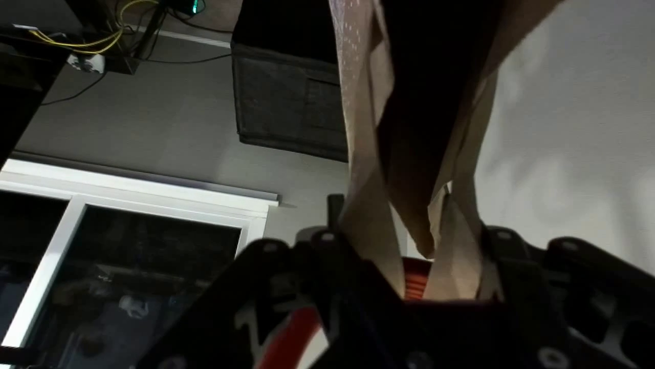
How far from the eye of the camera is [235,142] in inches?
63.88

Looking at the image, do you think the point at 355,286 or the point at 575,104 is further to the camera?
the point at 575,104

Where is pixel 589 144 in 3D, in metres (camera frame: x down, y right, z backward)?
(-0.072, 0.447, -0.648)

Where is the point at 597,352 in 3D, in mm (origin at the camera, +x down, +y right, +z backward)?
(35, 56, -79)

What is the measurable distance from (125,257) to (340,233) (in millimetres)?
1592

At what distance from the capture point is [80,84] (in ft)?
5.321

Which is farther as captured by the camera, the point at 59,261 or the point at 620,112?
the point at 59,261

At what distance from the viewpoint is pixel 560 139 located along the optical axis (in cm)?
71.9

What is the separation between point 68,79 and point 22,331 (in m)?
1.018

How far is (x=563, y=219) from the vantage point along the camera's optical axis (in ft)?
2.225

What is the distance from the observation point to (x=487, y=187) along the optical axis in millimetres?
956

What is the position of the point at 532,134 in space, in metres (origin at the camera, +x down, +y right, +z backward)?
(-0.110, 0.436, -0.807)

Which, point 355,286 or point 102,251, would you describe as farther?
point 102,251

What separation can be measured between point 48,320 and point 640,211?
68.39 inches

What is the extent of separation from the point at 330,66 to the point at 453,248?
39.36 inches

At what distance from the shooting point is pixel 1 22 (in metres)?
1.241

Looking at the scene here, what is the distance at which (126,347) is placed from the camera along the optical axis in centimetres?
136.1

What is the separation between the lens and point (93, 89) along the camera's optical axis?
5.326ft

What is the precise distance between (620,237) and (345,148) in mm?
971

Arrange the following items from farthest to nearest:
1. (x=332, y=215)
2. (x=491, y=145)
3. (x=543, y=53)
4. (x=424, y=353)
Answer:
1. (x=491, y=145)
2. (x=543, y=53)
3. (x=332, y=215)
4. (x=424, y=353)

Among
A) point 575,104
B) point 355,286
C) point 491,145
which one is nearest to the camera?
point 355,286

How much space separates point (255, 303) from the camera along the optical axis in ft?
0.313

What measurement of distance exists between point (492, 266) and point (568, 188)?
683 mm
